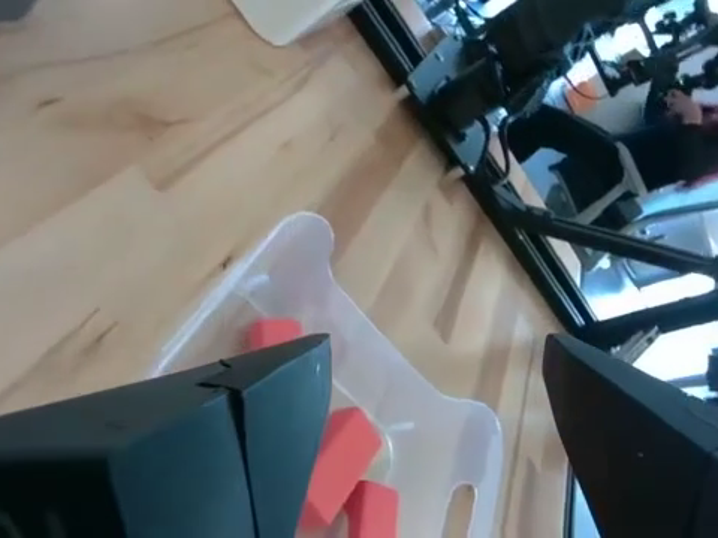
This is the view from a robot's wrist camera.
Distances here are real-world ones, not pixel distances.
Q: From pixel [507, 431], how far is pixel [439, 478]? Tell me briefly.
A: I get 17.8 cm.
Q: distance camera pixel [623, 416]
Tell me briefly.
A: The camera is 7.3 cm from pixel [623, 416].
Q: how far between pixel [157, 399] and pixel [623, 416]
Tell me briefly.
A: ~6.8 cm
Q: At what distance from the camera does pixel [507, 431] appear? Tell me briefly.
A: Looks like 45.8 cm.
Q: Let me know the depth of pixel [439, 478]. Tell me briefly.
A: That's 30.8 cm.
